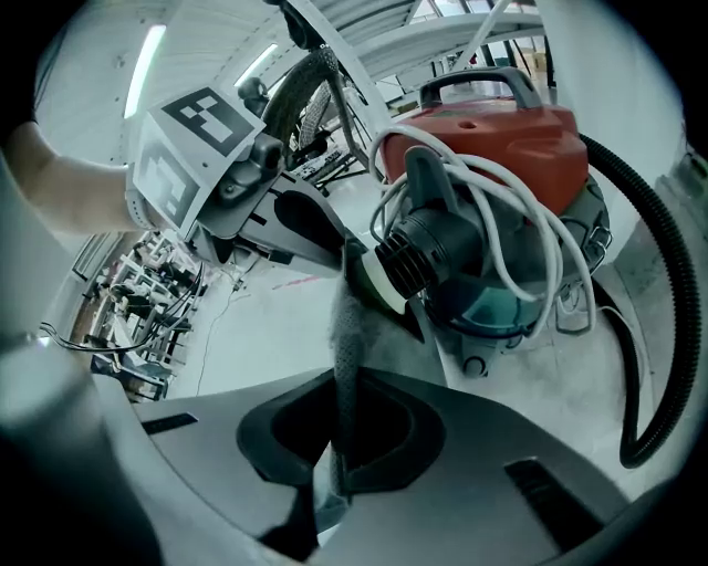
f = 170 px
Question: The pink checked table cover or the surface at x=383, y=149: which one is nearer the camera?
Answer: I'd need a view that shows the pink checked table cover, and this one doesn't.

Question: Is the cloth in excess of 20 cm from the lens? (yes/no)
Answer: no

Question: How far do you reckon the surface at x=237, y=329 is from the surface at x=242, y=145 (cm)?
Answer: Straight line: 122.5 cm.

